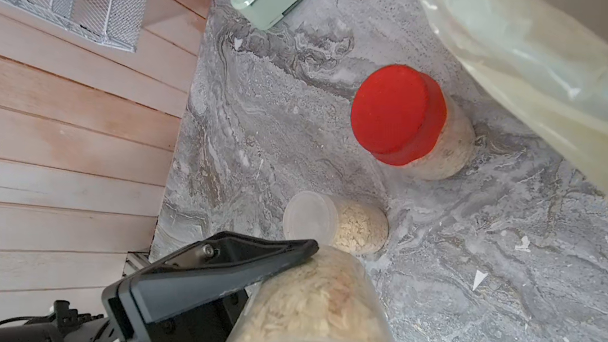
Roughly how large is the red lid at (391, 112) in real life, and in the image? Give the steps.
Real size ≈ 7.2 cm
Opposite edges: (355, 95), (438, 134)
Size in pixels = √((438 - 355)² + (134 - 95)²) = 92 px
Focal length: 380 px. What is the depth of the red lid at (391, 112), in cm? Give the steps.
Depth = focal length × real size / size in pixels = 380 × 7.2 / 92 = 29.7 cm
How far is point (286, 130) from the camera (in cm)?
52.8
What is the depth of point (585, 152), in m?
0.12
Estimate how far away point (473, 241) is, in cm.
36.9
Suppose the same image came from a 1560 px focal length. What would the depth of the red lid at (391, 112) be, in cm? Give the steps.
Depth = focal length × real size / size in pixels = 1560 × 7.2 / 92 = 122.1 cm
